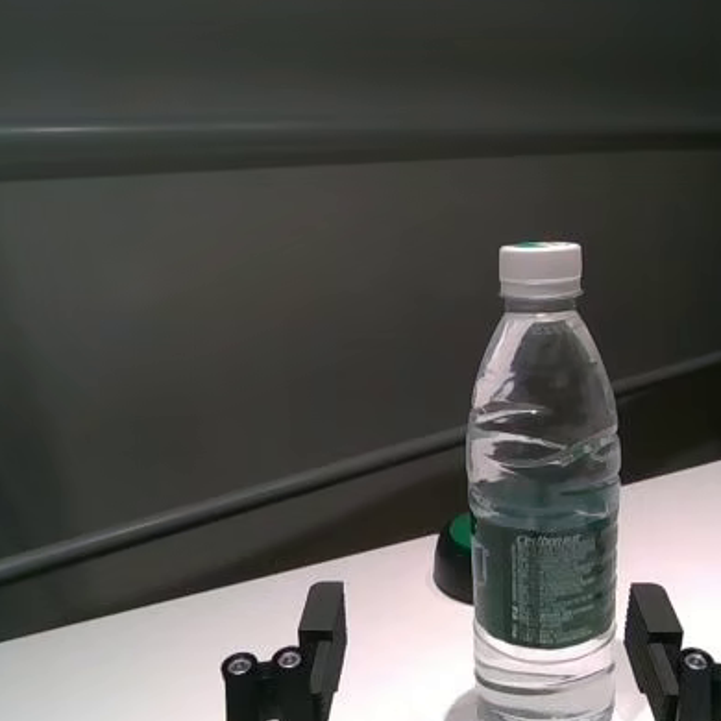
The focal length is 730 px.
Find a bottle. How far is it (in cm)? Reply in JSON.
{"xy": [542, 427], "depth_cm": 28.3}
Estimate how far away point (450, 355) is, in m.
1.056
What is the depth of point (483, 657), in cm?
32.5
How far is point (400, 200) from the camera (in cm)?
95.6
